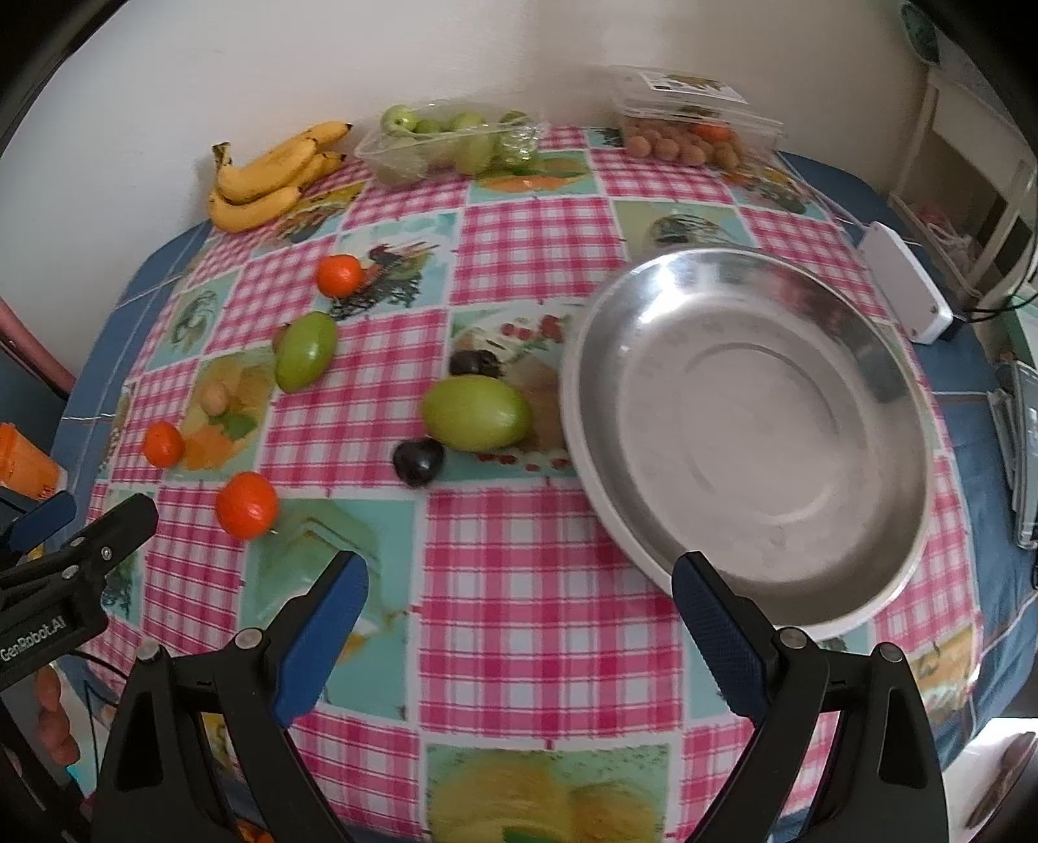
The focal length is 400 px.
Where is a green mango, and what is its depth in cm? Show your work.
Position in the image: (476, 415)
Edges: (420, 414), (531, 414)
Span in pixels = 531 − 420 = 111 px
Real span ≈ 5.4 cm
Distance = focal length × real span ÷ span in pixels = 400 × 5.4 ÷ 111 = 19.5 cm
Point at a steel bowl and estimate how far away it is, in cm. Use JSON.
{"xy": [745, 415], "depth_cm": 19.8}
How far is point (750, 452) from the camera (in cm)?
18.9
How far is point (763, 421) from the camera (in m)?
0.195
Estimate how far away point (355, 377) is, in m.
0.238
